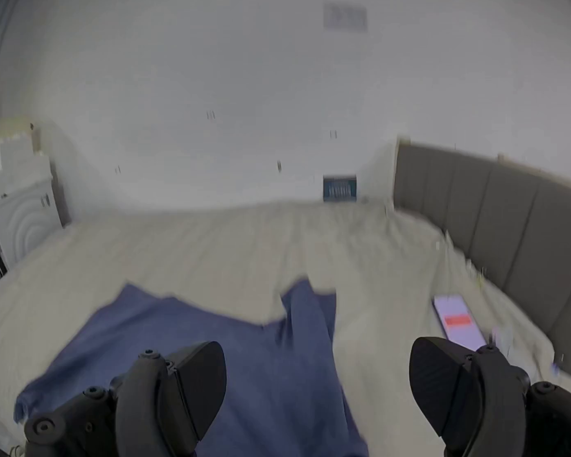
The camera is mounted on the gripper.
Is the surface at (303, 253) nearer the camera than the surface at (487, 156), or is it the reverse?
The surface at (303, 253).
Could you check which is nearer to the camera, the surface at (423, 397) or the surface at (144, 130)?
The surface at (423, 397).
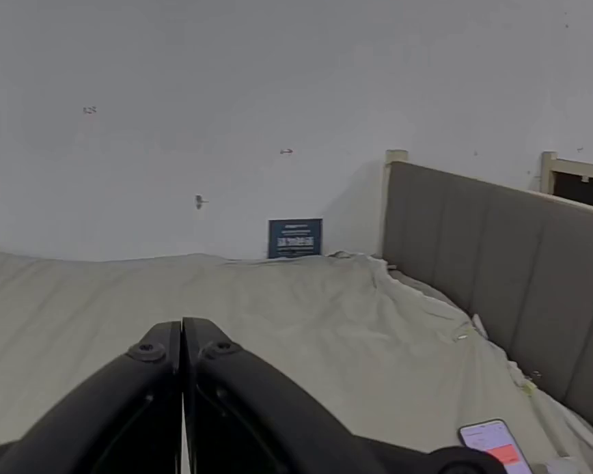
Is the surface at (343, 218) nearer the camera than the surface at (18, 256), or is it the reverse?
The surface at (18, 256).
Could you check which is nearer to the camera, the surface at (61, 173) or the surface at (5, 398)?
The surface at (5, 398).
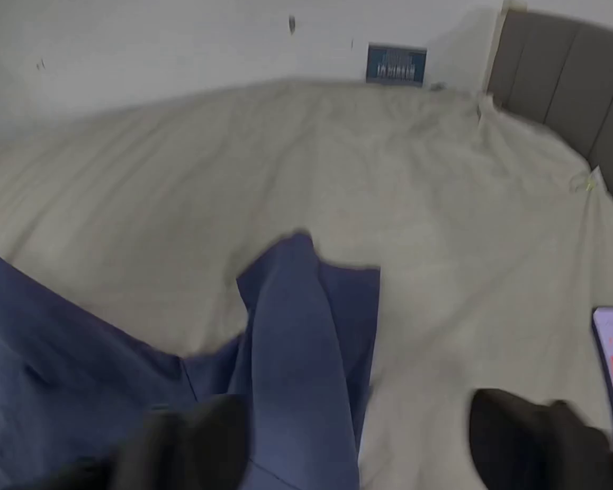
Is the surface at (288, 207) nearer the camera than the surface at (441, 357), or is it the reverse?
The surface at (441, 357).
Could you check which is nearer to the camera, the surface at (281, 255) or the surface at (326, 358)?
The surface at (326, 358).
